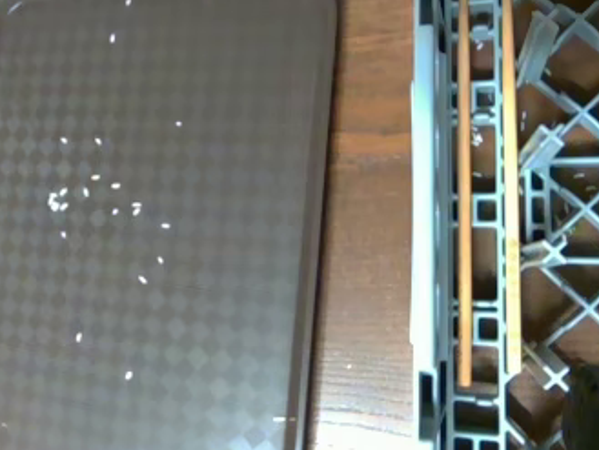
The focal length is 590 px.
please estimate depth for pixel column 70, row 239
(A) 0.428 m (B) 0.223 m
A
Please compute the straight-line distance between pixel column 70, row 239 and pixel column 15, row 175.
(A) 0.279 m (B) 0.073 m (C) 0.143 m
B
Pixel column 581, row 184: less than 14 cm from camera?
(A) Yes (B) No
B
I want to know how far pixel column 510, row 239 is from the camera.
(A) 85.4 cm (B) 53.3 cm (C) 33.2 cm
C
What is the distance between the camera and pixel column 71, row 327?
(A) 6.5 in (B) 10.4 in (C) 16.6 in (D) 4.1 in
C
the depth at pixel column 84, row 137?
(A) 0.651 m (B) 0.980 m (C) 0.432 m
C
